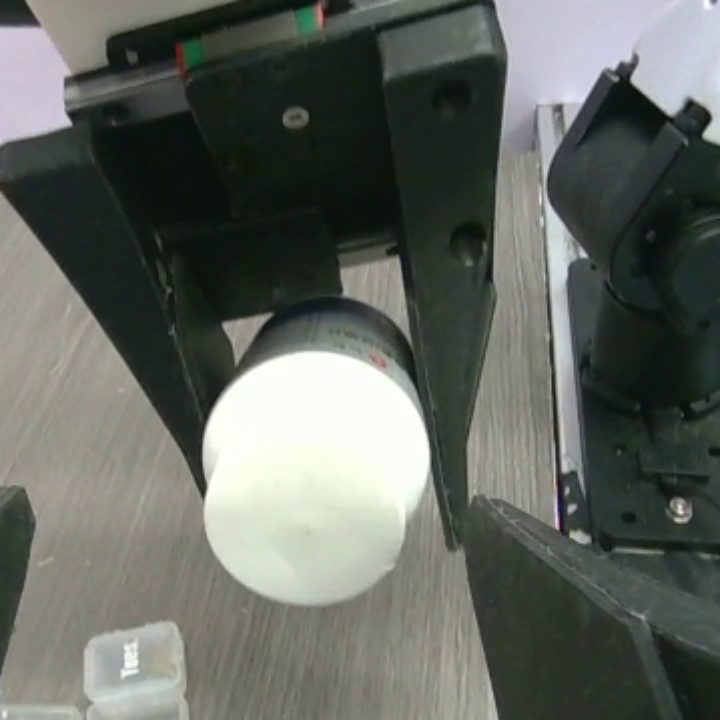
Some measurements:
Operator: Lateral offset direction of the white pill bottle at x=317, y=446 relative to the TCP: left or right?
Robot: right
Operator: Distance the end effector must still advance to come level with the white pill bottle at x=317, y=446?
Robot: 7 mm
